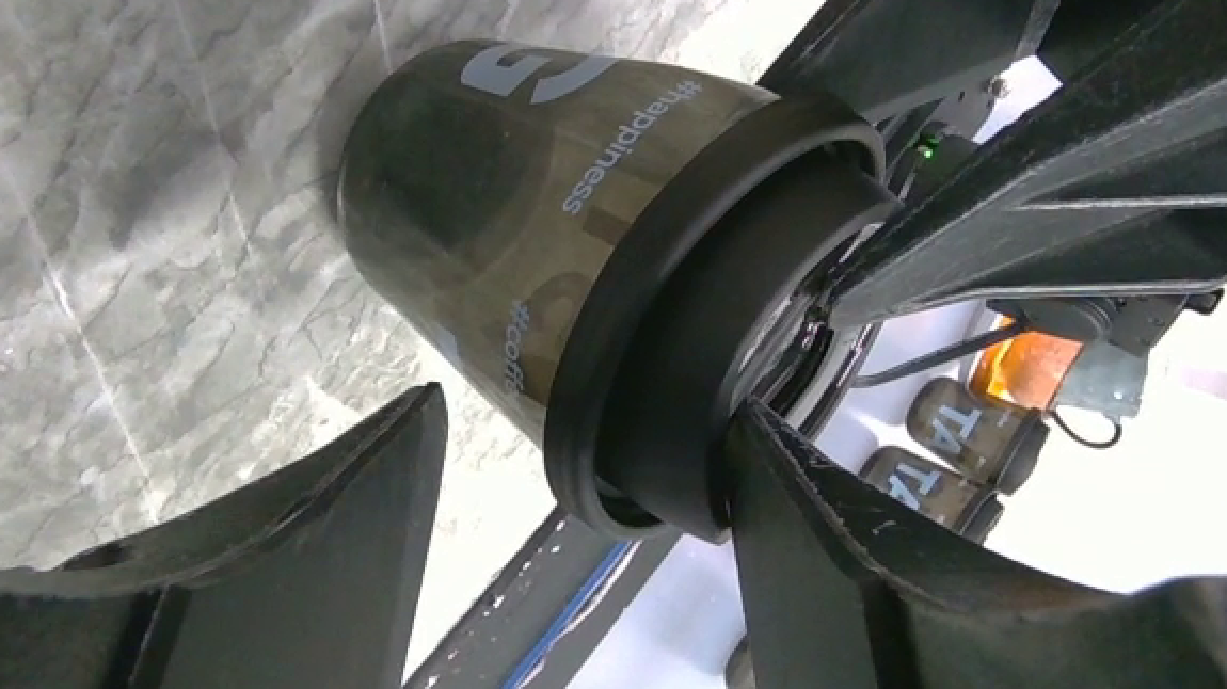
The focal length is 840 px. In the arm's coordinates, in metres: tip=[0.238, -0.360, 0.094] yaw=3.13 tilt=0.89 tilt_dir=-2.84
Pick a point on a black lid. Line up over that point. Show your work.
Black lid: at (673, 329)
Spot straight below the gripper: (583, 409)
Error right in the picture ≈ 0.003 m
Error up in the picture ≈ 0.025 m
Picture right, in the arm's axes = (cos(yaw), sin(yaw)) = (cos(3.13), sin(3.13)) = (-1.000, 0.012)
Picture up, in the arm's axes = (-sin(yaw), cos(yaw)) = (-0.012, -1.000)
Move = error right × picture right + error up × picture up = 0.003 × (-1.000, 0.012) + 0.025 × (-0.012, -1.000) = (-0.003, -0.025) m
New position = tip + move = (0.238, -0.360) + (-0.003, -0.025) = (0.235, -0.385) m
Length of the move = √((-0.003)² + (-0.025)²) = 0.025 m
Lined up to begin with (within 0.02 m)? 0.025 ≥ 0.02, so no
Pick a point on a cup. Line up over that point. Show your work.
Cup: at (494, 201)
Spot straight below the gripper: (583, 409)
Error right in the picture ≈ 0.005 m, ignoring height (the point only appears left of the landing spot because of the viewpoint)
Error up in the picture ≈ 0.031 m
Picture right, in the arm's axes = (cos(yaw), sin(yaw)) = (cos(3.13), sin(3.13)) = (-1.000, 0.012)
Picture up, in the arm's axes = (-sin(yaw), cos(yaw)) = (-0.012, -1.000)
Move = error right × picture right + error up × picture up = 0.005 × (-1.000, 0.012) + 0.031 × (-0.012, -1.000) = (-0.005, -0.031) m
New position = tip + move = (0.238, -0.360) + (-0.005, -0.031) = (0.233, -0.391) m
Length of the move = √((-0.005)² + (-0.031)²) = 0.031 m
Lined up to begin with (within 0.02 m)? 0.031 ≥ 0.02, so no
